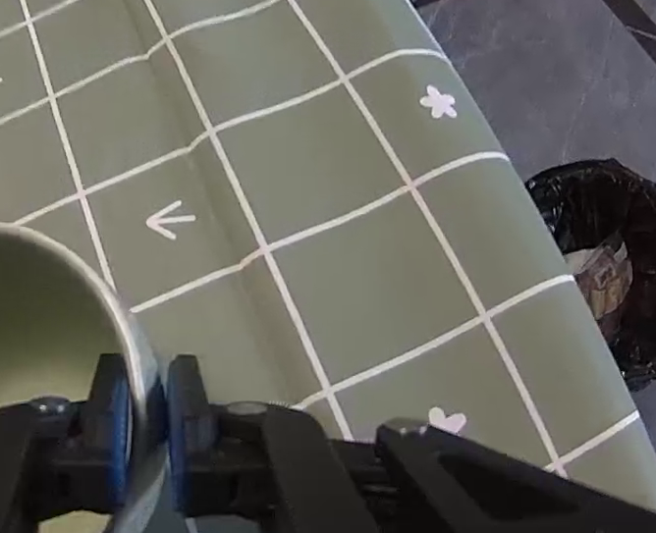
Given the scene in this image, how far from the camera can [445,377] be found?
208mm

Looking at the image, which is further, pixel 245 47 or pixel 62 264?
pixel 245 47

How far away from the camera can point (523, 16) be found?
3.941 feet

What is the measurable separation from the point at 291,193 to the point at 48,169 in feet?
0.286

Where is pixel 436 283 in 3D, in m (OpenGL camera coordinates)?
(0.033, -0.005, -0.220)

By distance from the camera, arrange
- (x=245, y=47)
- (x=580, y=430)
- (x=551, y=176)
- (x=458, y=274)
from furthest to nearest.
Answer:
(x=551, y=176)
(x=245, y=47)
(x=458, y=274)
(x=580, y=430)

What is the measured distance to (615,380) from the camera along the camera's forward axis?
20.8 centimetres

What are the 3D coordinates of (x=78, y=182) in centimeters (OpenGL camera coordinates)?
(-8.5, 2.9, -24.1)

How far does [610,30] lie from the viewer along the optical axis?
3.865 feet

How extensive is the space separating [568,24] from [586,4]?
0.220 feet

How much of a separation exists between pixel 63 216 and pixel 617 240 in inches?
29.64

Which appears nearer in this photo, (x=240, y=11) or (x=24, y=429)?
(x=24, y=429)

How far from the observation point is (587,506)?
73 mm

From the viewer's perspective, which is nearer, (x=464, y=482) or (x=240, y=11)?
(x=464, y=482)

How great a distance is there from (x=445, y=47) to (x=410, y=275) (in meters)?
1.041

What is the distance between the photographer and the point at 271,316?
218mm

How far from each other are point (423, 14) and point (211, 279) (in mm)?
1097

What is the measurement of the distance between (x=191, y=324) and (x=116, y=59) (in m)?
0.112

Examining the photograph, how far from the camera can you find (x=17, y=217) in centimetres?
23.6

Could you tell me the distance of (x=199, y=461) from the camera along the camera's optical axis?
0.094 metres

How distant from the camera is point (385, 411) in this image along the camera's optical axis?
0.205 metres

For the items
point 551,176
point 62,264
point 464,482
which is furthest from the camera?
point 551,176

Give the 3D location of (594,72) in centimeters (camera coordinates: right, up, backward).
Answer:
(45.7, 30.4, -114.4)
